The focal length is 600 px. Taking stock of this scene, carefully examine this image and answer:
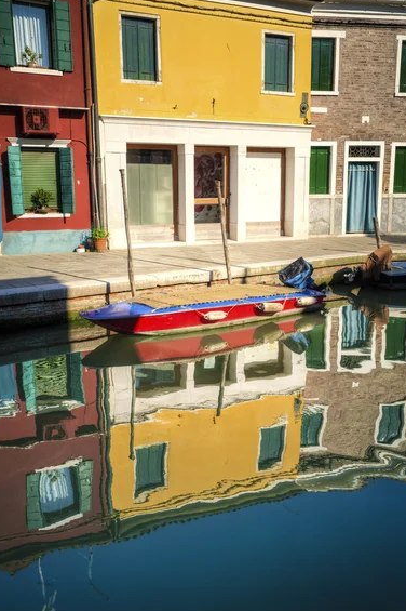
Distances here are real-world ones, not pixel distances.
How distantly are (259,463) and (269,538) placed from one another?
1.19 metres

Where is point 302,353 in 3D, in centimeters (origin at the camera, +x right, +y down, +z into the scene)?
(152, 72, 908)

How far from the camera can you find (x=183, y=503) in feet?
15.6

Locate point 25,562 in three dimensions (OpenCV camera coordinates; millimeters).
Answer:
(-1207, 1746, 4058)

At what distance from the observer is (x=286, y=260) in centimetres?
1289

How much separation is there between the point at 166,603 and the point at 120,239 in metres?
11.3

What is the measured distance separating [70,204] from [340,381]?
26.9ft

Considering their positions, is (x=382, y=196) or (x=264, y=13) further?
(x=382, y=196)

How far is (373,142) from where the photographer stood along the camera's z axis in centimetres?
1762

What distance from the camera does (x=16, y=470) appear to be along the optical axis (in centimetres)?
544

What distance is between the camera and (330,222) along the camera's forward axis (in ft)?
58.0

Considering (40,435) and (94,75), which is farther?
(94,75)

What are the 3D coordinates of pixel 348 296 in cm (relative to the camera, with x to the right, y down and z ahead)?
(318, -19, 1301)

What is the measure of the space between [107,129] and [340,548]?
1163 cm

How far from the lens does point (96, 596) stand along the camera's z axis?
3.70 m

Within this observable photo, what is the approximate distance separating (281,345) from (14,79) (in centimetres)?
819

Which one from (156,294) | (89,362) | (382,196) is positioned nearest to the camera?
(89,362)

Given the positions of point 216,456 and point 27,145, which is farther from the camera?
point 27,145

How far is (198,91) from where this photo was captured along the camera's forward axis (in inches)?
581

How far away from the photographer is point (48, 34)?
13.1m

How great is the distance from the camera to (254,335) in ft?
32.7

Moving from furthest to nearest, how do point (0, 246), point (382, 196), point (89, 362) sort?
point (382, 196)
point (0, 246)
point (89, 362)

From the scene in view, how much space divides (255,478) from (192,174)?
11026 mm
